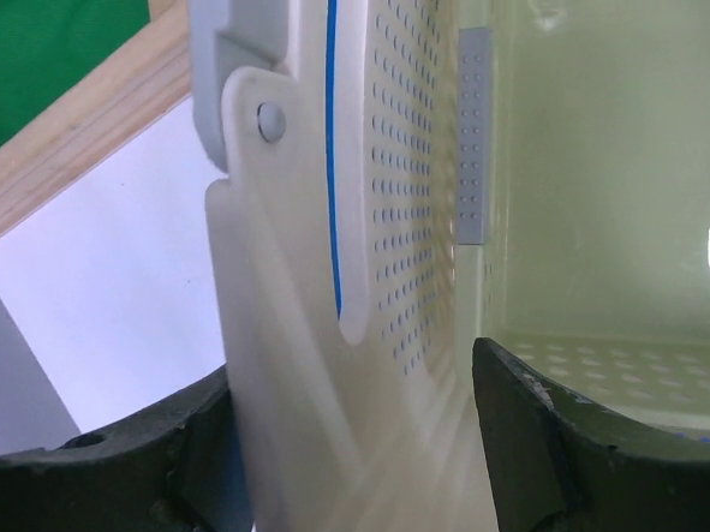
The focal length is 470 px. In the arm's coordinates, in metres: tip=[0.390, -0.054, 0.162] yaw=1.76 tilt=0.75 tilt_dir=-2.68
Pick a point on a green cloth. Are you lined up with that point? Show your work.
Green cloth: at (46, 42)
Spot straight below the gripper: (431, 281)
Offset right in the image ≈ -0.238 m
Offset up in the image ≈ 0.147 m
Image right, in the arm's axes = (cos(yaw), sin(yaw)) = (cos(1.76), sin(1.76)) = (-0.188, 0.982)
Image up, in the arm's axes = (-sin(yaw), cos(yaw)) = (-0.982, -0.188)
Move = offset right × image right + offset up × image up = -0.238 × (-0.188, 0.982) + 0.147 × (-0.982, -0.188) = (-0.100, -0.261) m
Goal = tip + move = (0.390, -0.054) + (-0.100, -0.261) = (0.290, -0.315) m
Length of the move = √((-0.100)² + (-0.261)²) = 0.280 m
Lined up (within 0.02 m)? 0.280 ≥ 0.02, so no
